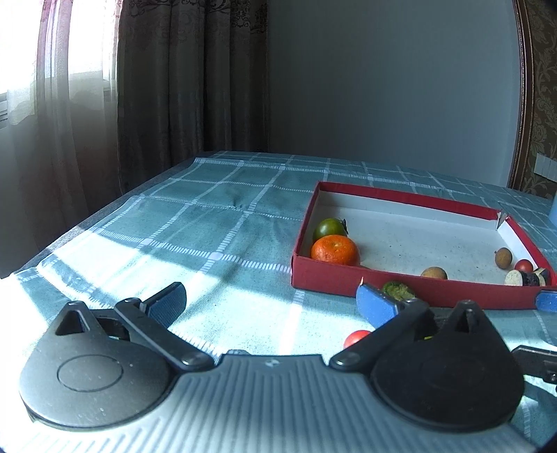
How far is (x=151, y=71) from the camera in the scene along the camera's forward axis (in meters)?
0.675

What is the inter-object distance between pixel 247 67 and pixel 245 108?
198 millimetres

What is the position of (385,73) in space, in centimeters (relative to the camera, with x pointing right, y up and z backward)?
(51.1, 66.6, -95.5)

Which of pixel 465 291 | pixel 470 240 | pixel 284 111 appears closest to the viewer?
pixel 465 291

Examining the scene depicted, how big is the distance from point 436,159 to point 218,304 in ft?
3.895

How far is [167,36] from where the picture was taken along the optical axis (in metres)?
0.640

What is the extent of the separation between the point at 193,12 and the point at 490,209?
0.952 meters

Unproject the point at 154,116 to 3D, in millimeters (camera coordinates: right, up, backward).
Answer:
(-386, 345, -742)

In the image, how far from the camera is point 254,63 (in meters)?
1.116

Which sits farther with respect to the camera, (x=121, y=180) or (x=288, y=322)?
(x=121, y=180)

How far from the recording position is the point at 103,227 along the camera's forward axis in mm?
302

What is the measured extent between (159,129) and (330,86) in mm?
799

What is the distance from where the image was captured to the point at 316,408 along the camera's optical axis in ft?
0.142

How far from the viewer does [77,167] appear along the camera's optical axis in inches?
21.88

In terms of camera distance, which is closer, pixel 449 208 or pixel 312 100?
pixel 449 208

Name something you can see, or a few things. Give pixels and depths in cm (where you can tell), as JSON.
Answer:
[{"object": "teal checked tablecloth", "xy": [195, 223], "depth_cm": 31.4}, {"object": "red cherry tomato", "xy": [523, 265]}, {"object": "green tomato", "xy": [330, 228], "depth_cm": 25.0}, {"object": "brown round fruit", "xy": [433, 273], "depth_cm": 18.8}, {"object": "orange mandarin", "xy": [334, 249], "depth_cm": 21.3}, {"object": "shallow red cardboard box", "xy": [330, 277], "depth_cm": 20.1}]

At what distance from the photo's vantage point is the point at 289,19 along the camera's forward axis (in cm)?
101.1

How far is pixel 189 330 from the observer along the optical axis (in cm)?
17.0
